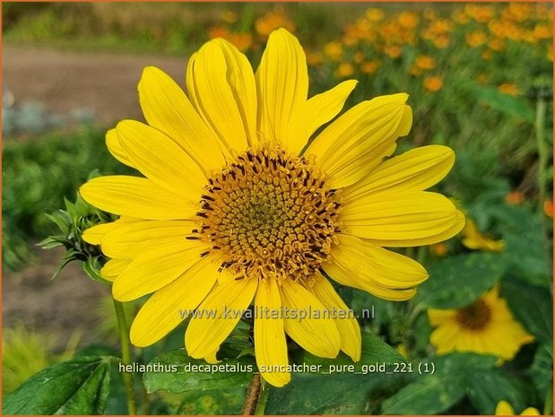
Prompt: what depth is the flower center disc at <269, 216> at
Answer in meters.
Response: 0.233 meters from the camera.

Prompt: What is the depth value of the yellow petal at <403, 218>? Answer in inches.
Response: Around 8.9 inches.

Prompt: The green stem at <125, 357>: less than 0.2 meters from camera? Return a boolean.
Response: False

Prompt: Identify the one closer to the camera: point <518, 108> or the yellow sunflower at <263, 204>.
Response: Looks like the yellow sunflower at <263, 204>.

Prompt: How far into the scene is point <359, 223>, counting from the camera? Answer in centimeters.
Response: 23.1 centimeters or so.

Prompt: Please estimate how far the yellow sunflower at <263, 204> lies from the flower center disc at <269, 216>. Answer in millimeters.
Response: Somewhere around 4 millimeters.

